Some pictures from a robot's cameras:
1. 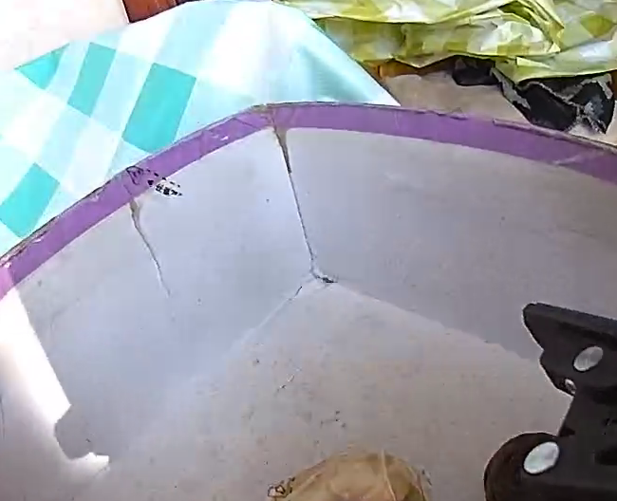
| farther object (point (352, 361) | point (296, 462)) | point (352, 361) |
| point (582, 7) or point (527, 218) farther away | point (582, 7) |
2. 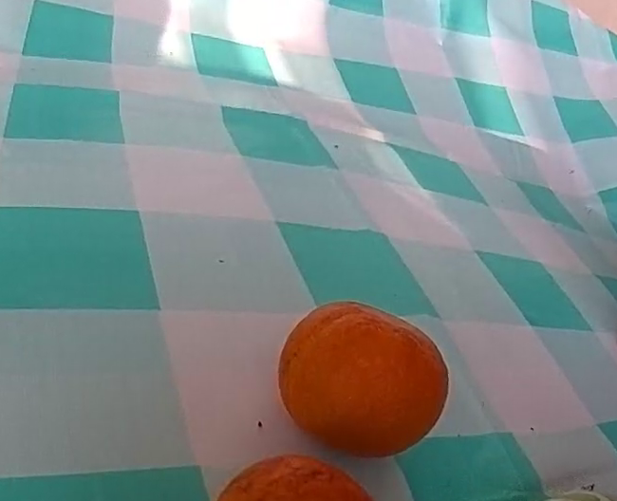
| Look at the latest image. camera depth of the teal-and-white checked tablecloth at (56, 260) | 182 mm |
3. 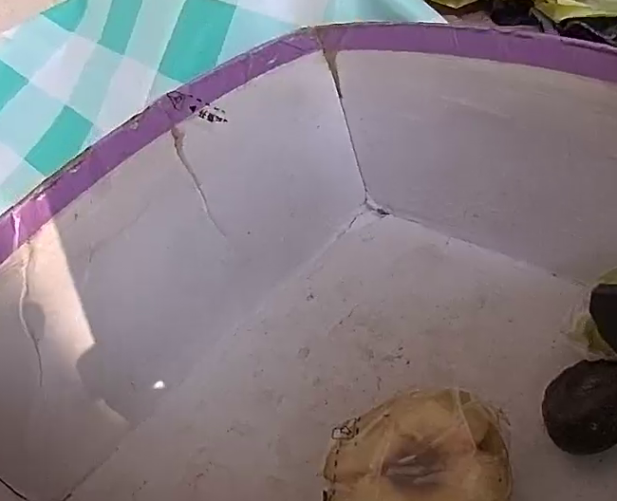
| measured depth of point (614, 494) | 175 mm |
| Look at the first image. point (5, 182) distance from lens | 452 mm |
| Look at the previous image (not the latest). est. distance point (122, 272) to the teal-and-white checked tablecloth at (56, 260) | 23 mm |
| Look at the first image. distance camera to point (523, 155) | 247 mm |
